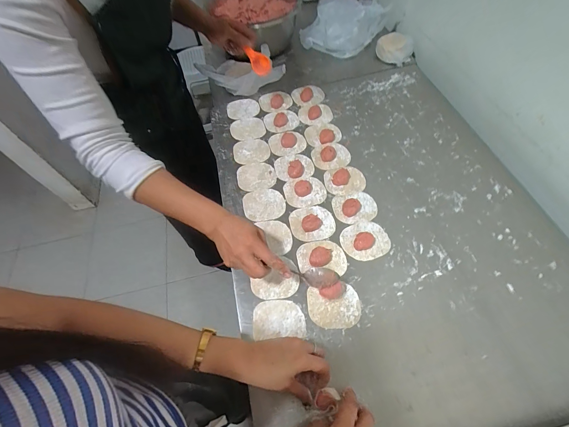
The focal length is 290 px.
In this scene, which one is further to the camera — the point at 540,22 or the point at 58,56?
the point at 540,22

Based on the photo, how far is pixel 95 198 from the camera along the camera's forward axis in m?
1.573

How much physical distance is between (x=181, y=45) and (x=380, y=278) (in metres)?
1.645

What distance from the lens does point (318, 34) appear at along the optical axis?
3.051 ft

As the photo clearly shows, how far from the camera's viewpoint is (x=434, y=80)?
0.786 meters

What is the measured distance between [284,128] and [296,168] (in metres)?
0.144

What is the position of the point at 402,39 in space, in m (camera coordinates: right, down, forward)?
(0.320, -0.471, 0.783)

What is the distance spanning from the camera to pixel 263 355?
0.384 meters

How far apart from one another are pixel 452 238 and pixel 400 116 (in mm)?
350

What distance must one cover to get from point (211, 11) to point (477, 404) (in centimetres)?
112.2

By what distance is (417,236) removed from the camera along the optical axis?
546 mm

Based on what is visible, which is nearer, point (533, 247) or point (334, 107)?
point (533, 247)

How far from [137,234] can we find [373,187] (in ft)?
4.489

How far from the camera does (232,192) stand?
0.635 metres

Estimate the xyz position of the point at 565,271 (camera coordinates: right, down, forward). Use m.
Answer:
(0.474, 0.098, 0.487)

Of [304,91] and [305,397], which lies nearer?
[305,397]

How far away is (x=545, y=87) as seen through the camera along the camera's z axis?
555 millimetres

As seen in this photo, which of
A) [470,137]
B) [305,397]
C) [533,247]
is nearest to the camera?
[305,397]

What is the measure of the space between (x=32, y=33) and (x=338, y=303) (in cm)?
58.4

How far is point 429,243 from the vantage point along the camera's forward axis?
0.535 m

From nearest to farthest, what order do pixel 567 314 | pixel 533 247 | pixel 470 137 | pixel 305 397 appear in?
pixel 305 397, pixel 567 314, pixel 533 247, pixel 470 137

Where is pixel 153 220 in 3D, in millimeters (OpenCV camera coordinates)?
(-704, 38, 1548)

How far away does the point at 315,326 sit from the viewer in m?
0.475
